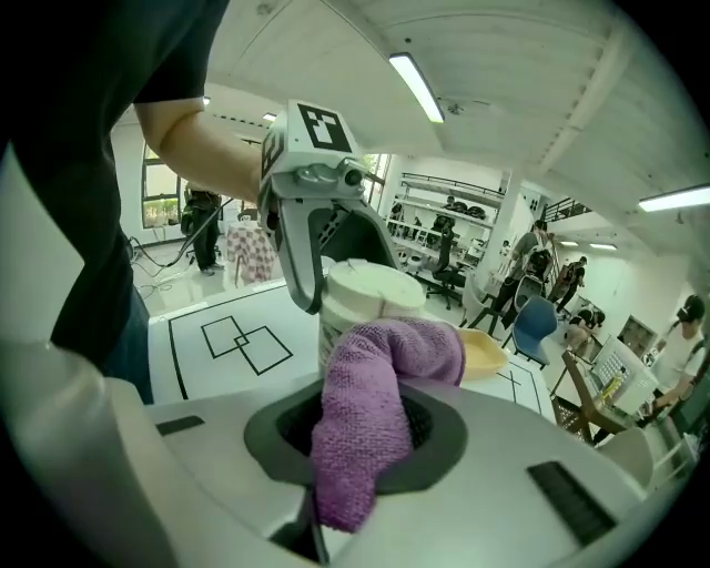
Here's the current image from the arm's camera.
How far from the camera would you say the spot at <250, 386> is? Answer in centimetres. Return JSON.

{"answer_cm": 21}

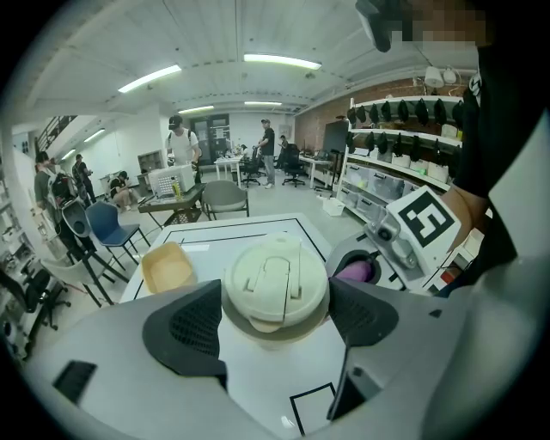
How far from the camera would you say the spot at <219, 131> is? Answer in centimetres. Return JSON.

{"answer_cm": 507}

